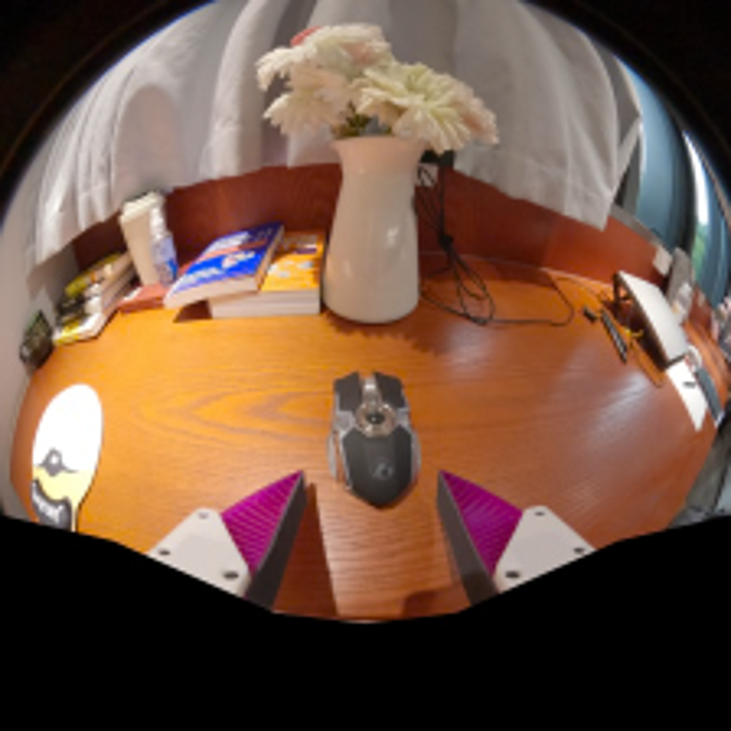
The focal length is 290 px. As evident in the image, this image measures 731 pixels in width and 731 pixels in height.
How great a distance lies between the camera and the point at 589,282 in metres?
0.551

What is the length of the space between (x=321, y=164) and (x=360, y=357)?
1.138 ft

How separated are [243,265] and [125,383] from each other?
0.220 metres

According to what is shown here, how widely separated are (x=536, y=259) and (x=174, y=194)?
774mm

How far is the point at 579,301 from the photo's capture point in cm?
45.5

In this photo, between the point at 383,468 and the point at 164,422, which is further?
the point at 164,422

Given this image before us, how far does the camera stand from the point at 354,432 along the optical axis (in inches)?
7.87

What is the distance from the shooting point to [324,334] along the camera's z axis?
0.332 meters

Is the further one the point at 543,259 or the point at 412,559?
the point at 543,259

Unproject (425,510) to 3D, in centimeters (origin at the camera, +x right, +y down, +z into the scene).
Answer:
(4.5, 11.1, 19.3)

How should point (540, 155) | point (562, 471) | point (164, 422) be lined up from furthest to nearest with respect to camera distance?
point (540, 155) → point (164, 422) → point (562, 471)

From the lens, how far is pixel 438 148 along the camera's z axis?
16.6cm

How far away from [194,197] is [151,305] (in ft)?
0.711

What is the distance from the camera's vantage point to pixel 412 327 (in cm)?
34.9

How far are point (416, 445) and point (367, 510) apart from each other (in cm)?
6.2

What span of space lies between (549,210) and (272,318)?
592 mm

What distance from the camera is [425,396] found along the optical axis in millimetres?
273

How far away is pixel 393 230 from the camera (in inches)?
11.16

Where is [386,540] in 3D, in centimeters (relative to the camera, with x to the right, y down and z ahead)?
(1.5, 12.6, 17.6)

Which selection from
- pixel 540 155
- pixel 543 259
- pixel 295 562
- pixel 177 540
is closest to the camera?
pixel 177 540

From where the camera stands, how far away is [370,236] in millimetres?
284

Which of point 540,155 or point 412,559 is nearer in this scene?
point 412,559

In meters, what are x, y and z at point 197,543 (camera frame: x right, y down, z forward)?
(-0.060, 0.064, 0.072)
